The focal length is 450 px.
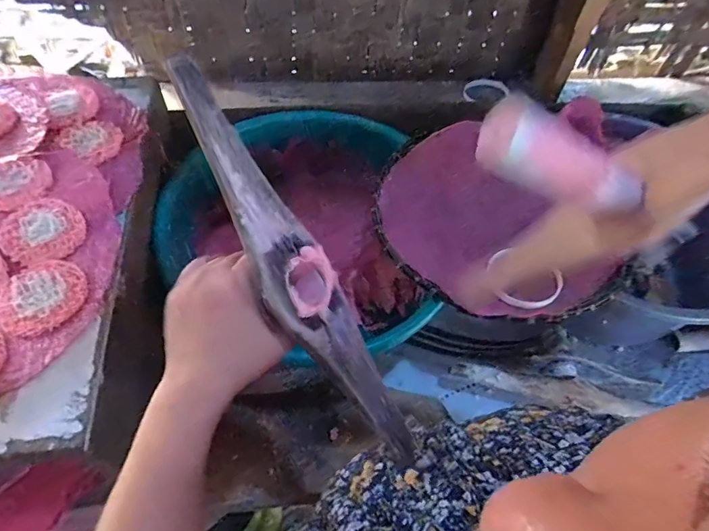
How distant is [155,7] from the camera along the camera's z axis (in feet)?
2.54

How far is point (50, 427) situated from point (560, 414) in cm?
42.9

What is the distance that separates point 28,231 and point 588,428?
22.13 inches

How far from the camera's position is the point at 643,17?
87.3cm

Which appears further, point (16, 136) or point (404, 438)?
point (16, 136)

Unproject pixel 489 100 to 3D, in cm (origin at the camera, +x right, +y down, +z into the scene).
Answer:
(28.0, -34.2, 93.5)

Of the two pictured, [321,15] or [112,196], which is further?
[321,15]

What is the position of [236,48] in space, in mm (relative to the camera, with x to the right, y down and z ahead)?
(-222, -410, 847)

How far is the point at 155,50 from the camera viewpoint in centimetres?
83.8

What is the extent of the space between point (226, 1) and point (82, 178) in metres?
0.44

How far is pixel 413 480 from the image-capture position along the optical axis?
322mm

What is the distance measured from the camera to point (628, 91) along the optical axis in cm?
84.9

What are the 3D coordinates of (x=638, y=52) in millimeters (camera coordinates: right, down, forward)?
(620, -466, 988)

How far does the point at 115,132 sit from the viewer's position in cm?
58.3

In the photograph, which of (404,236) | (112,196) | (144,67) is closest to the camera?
(112,196)

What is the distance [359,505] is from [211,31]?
0.82 metres

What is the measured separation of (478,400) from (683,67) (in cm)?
87.2

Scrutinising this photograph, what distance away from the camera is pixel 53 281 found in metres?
0.46

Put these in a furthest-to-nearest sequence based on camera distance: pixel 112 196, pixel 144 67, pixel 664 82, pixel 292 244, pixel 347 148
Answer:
pixel 664 82, pixel 144 67, pixel 347 148, pixel 112 196, pixel 292 244

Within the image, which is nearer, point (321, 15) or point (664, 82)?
point (321, 15)

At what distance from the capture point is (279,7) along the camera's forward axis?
79.0 centimetres

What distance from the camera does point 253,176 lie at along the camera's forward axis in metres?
0.28

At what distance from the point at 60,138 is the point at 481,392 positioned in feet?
2.17
